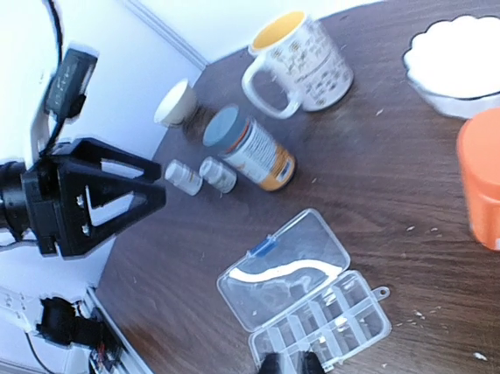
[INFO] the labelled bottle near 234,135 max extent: 11.6 cm
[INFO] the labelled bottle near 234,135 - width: 5.3 cm
